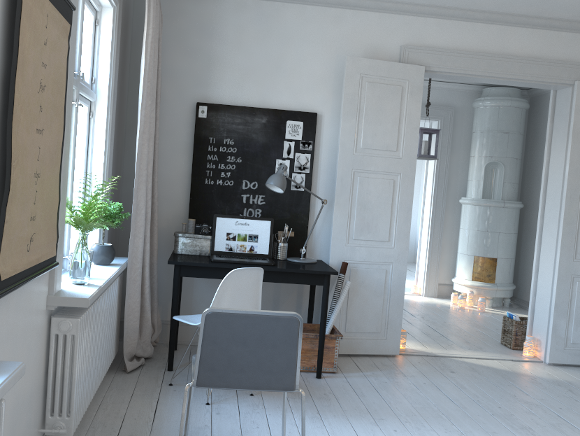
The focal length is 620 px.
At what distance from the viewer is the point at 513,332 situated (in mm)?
5700

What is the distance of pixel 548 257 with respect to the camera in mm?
5386

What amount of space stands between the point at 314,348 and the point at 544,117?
5133 millimetres

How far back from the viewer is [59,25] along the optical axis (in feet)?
7.96

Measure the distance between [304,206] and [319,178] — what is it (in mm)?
269

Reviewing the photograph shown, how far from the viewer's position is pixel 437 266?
8283 mm

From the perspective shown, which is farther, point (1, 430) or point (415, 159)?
point (415, 159)

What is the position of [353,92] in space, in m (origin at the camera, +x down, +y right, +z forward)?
(-0.97, 0.49, 4.82)

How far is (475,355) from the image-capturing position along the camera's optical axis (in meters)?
5.32

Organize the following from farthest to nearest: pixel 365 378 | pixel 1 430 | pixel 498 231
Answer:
pixel 498 231 > pixel 365 378 > pixel 1 430

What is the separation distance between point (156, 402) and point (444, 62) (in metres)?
3.39

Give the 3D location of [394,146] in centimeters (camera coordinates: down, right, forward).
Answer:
(-56, 82, 494)

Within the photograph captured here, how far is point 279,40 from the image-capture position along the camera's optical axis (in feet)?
16.0

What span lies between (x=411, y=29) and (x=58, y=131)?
3352mm

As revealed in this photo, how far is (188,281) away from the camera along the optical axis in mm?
4904

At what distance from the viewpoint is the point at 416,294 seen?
8327 millimetres

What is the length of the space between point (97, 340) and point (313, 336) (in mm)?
1664

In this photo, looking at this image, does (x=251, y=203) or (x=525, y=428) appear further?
(x=251, y=203)

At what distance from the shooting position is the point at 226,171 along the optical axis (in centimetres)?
483

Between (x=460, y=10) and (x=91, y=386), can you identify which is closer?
(x=91, y=386)

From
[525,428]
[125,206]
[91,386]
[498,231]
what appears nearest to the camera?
[91,386]

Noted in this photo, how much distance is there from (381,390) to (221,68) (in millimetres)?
2674

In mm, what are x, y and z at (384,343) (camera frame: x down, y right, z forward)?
(1016, 763, 5045)
